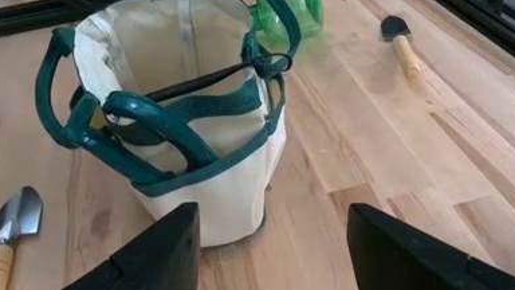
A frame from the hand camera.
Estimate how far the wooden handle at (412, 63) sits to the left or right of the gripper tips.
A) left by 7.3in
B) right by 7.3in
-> B)
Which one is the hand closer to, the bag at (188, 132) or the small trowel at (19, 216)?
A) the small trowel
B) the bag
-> B)
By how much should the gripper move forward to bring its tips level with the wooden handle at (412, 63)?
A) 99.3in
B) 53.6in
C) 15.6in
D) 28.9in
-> C)
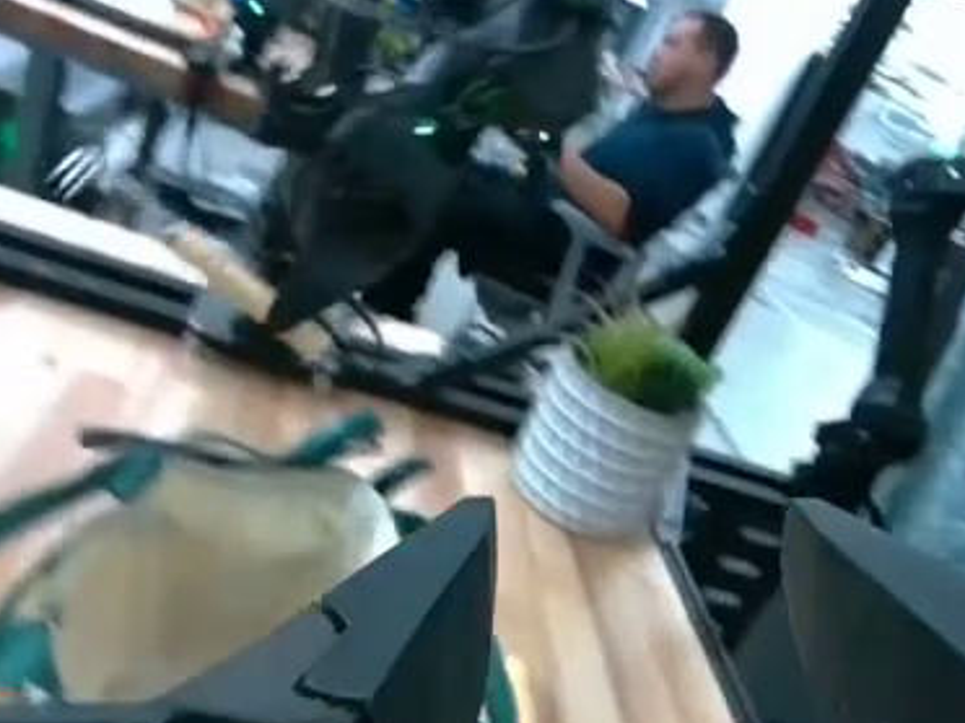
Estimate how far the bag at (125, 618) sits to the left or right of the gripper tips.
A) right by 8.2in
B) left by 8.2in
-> B)
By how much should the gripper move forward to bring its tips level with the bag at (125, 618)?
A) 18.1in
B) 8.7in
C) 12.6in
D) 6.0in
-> B)
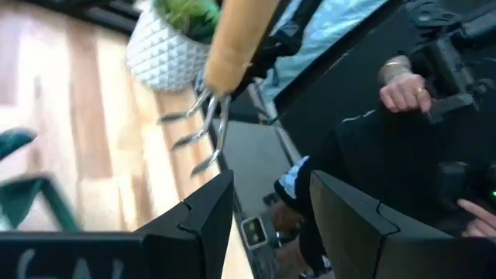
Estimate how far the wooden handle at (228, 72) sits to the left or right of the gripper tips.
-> left by 0.7in
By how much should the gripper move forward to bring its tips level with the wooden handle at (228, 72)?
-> 0.4in
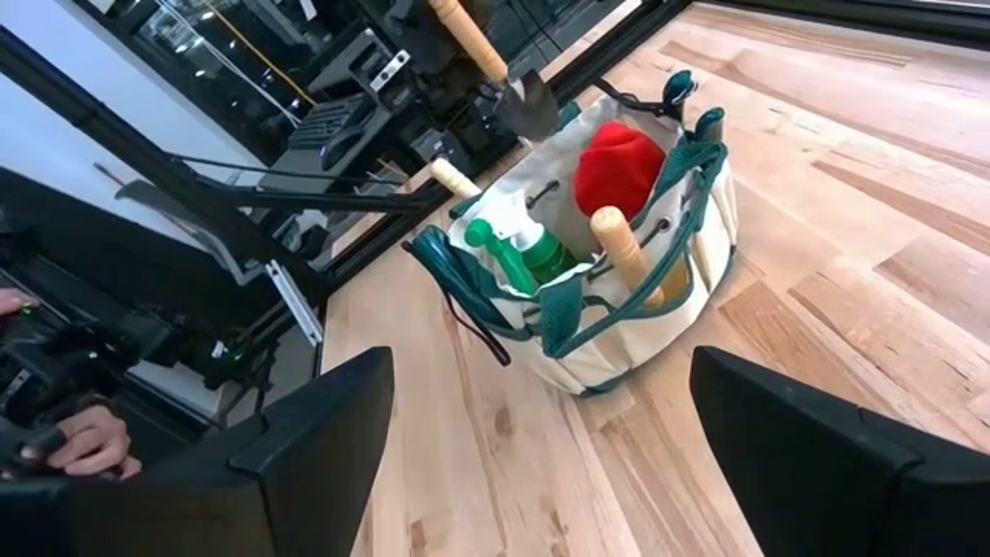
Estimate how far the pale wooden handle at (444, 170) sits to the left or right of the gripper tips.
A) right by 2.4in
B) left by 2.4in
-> B)
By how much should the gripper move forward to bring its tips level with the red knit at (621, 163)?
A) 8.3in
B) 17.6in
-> A)
